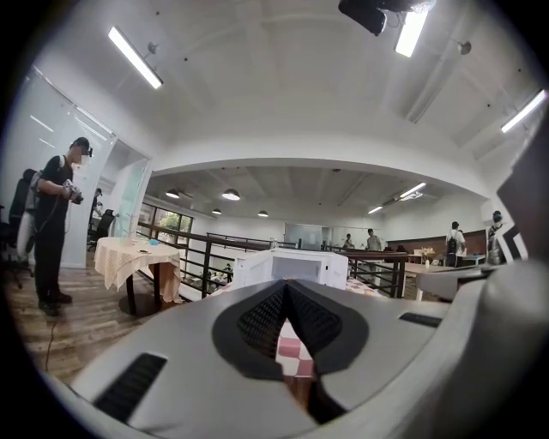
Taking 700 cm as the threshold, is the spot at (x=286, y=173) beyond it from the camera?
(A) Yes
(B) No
B
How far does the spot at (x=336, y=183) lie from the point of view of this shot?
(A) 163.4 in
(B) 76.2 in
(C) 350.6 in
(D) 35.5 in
A
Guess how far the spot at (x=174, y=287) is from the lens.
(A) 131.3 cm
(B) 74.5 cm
A
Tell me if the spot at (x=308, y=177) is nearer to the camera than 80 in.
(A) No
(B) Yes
A
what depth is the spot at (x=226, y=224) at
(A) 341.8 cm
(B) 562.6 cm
B
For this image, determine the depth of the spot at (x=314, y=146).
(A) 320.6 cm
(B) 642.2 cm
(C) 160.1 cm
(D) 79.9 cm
C
